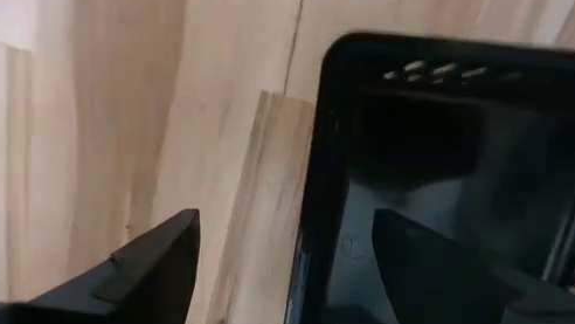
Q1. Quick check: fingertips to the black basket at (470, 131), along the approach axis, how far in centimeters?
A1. 3.0

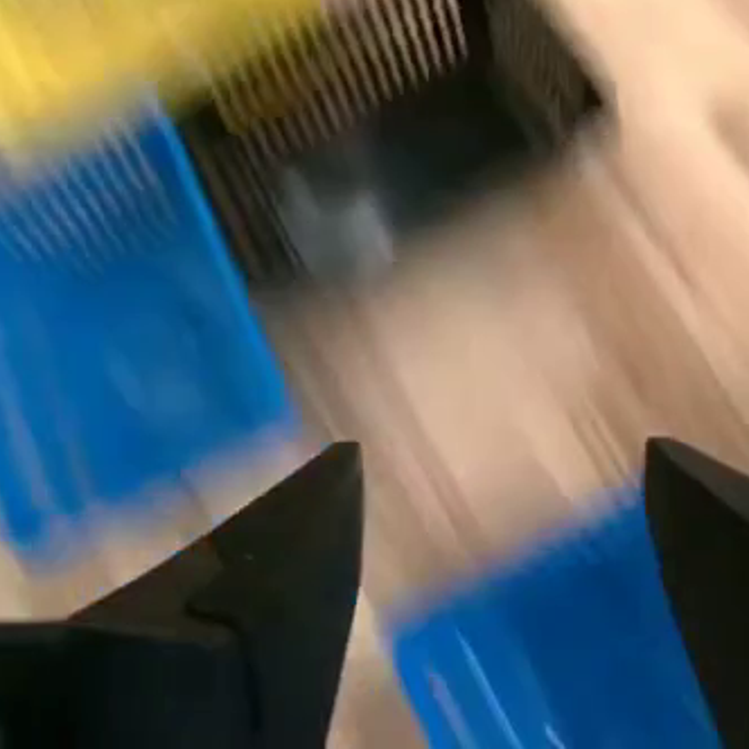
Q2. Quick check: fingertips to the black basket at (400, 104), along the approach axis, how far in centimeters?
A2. 25.4

